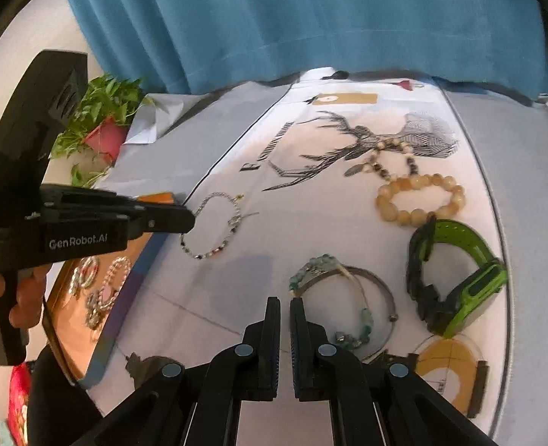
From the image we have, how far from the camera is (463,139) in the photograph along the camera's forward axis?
18.9cm

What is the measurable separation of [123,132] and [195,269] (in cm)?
61.8

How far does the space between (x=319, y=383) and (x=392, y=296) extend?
0.08 metres

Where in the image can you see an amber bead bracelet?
[420,197]

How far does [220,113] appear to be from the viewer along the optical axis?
19.02 inches

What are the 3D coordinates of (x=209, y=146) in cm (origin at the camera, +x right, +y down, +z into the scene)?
(-10.7, -12.6, 36.0)

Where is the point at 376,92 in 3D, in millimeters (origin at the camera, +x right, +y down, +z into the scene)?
(173, -231, 331)

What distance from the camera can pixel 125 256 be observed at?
0.771 feet

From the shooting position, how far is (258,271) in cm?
16.3

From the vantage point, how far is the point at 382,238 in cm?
14.7

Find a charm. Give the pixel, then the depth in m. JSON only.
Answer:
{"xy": [391, 156], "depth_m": 0.202}

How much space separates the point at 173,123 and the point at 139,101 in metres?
0.13

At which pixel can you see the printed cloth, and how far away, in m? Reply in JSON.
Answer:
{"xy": [243, 289], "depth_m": 0.156}

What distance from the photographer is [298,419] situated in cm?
8.9

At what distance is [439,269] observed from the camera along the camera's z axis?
4.62 inches

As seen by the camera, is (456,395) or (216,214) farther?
(216,214)

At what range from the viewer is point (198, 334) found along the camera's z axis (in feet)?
0.47

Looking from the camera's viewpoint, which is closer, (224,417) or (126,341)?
(224,417)

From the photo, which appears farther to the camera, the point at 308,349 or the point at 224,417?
the point at 308,349

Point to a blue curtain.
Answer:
(282, 31)

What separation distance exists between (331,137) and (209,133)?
252 mm

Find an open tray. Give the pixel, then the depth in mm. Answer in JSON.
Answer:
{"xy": [92, 315], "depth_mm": 189}
